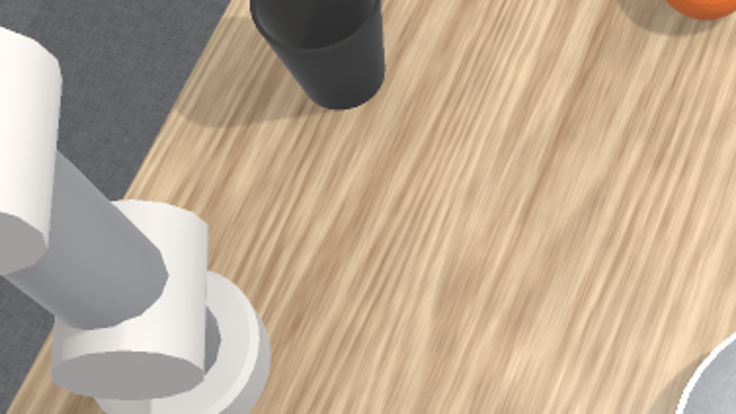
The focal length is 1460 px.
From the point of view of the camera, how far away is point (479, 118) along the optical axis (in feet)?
2.843

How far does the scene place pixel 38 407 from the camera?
836 mm

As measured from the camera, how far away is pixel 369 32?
32.13 inches

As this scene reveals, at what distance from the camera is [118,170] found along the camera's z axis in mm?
1848

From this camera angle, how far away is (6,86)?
58.2 centimetres

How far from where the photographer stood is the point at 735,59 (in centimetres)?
85.4

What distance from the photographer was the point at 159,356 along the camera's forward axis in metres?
0.704

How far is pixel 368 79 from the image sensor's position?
2.821 feet
